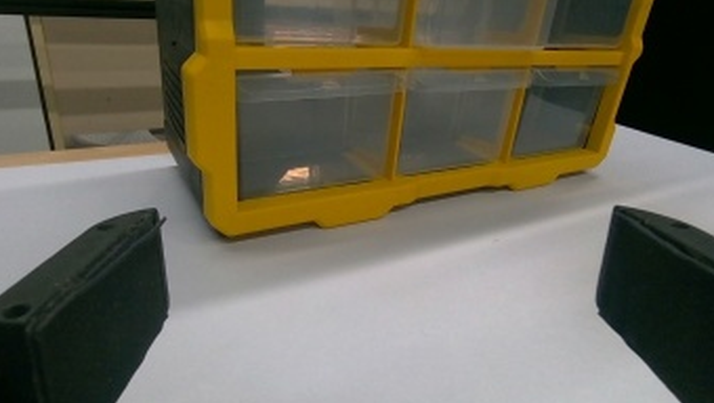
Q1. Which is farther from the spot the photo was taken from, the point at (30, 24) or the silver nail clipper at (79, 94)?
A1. not found

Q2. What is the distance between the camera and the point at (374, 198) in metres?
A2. 0.326

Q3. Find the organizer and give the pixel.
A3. (213, 156)

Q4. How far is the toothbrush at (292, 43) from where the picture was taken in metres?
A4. can't see any toothbrush

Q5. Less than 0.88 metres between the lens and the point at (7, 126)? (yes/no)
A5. no

